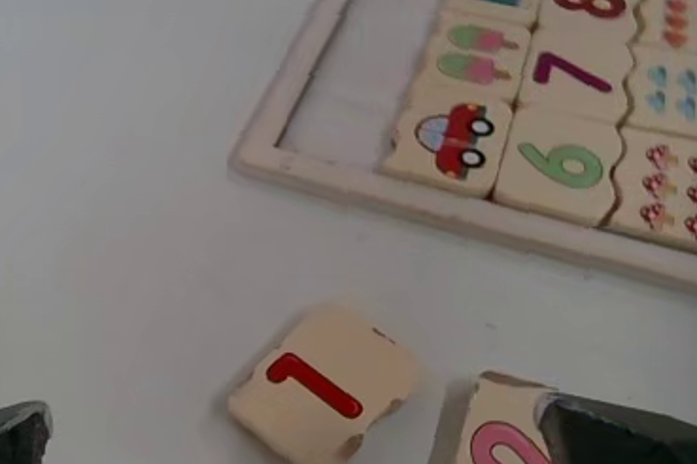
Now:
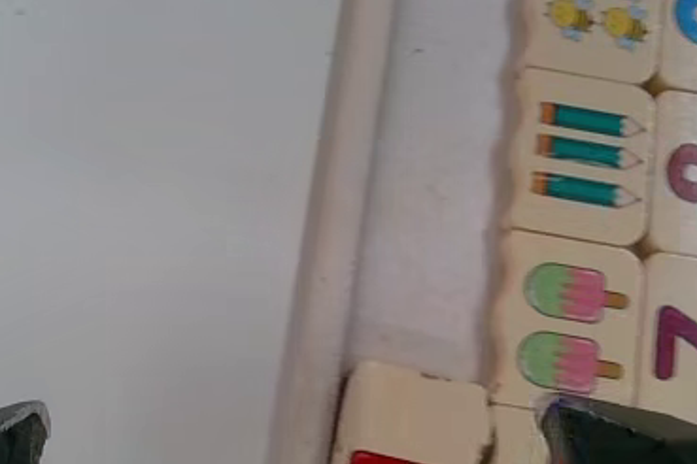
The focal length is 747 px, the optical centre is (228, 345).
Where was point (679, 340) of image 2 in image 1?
[553, 67]
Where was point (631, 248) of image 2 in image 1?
[525, 25]
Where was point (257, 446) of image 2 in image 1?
[252, 90]
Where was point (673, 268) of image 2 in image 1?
[552, 36]
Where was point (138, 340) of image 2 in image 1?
[189, 39]
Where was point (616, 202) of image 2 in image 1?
[517, 4]
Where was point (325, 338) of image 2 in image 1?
[310, 47]
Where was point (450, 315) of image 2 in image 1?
[395, 44]
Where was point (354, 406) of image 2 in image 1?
[321, 73]
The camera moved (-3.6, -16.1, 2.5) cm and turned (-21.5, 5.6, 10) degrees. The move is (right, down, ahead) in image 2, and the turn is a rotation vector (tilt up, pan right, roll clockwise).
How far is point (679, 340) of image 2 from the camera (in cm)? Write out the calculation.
Match in image 1: (553, 67)
Lens distortion: small
Corrected for the turn = (553, 67) rotated by (21.5, -5.6, -10) degrees = (451, -368)
Parallax in y = -368 − 340 = -708 px
Pixels from centre = -368 − 345 = -713 px
Depth = (focal length × move down − pixels from centre × move ahead) ÷ parallax = (747 × (-16.1) − (-713) × 2.5) ÷ (-708) = (-12026.7 − (-1782.5)) ÷ (-708) = -10244.2 ÷ (-708) = 14.5 cm
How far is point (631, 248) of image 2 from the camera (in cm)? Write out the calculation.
Match in image 1: (525, 25)
Lens distortion: small
Corrected for the turn = (525, 25) rotated by (21.5, -5.6, -10) degrees = (415, -431)
Parallax in y = -431 − 248 = -679 px
Pixels from centre = -431 − 345 = -776 px
Depth = (focal length × move down − pixels from centre × move ahead) ÷ parallax = (747 × (-16.1) − (-776) × 2.5) ÷ (-679) = (-12026.7 − (-1940)) ÷ (-679) = -10086.7 ÷ (-679) = 14.9 cm
